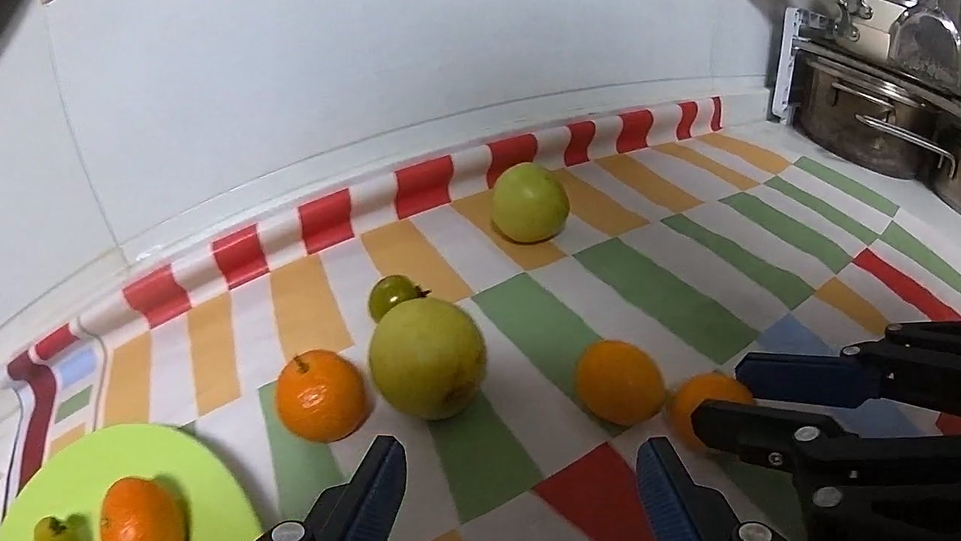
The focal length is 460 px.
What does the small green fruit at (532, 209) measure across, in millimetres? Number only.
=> 47
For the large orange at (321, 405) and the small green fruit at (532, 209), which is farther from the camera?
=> small green fruit
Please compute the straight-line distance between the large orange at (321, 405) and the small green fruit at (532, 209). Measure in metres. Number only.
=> 0.165
